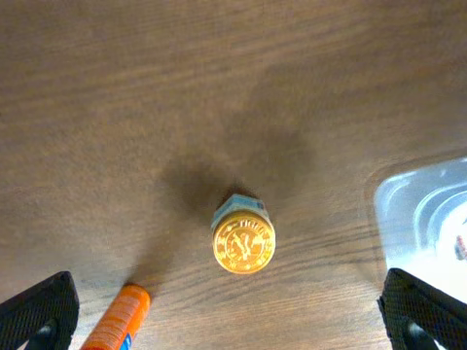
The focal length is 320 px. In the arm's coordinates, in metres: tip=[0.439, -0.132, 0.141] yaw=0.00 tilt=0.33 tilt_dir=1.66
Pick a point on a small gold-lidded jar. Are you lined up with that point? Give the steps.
Small gold-lidded jar: at (243, 237)
Going straight down, the gripper lands at: (236, 207)
Error right in the image ≈ 0.006 m
Error up in the image ≈ -0.017 m
Image right, in the arm's axes = (cos(yaw), sin(yaw)) = (cos(0.00), sin(0.00)) = (1.000, 0.000)
Image up, in the arm's axes = (-sin(yaw), cos(yaw)) = (0.000, 1.000)
Move = error right · image right + error up · image up = 0.006 · (1.000, 0.000) + (-0.017) · (0.000, 1.000) = (0.006, -0.017) m
New position = tip + move = (0.439, -0.132) + (0.006, -0.017) = (0.445, -0.149) m
Distance to move = √(0.006² + (-0.017)²) = 0.018 m
Lined up (within 0.02 m)? 0.018 < 0.02, so yes
